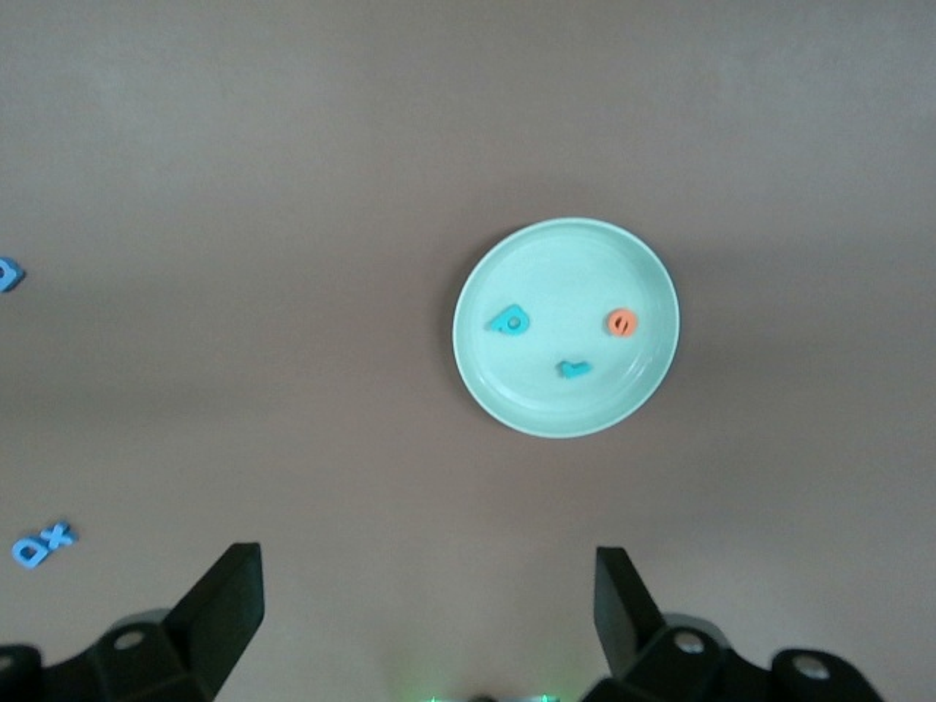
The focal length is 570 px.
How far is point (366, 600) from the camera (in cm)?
61.0
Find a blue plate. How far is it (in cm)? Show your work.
Position in the image: (560, 366)
Endpoints: (454, 327), (677, 327)
Apparent size = 677 − 454 = 223 px
Actual size ≈ 19.6 cm
Depth = focal length × actual size / apparent size = 570 × 19.6 / 223 = 50.1 cm
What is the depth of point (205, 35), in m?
0.429
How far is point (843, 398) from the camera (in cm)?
55.4
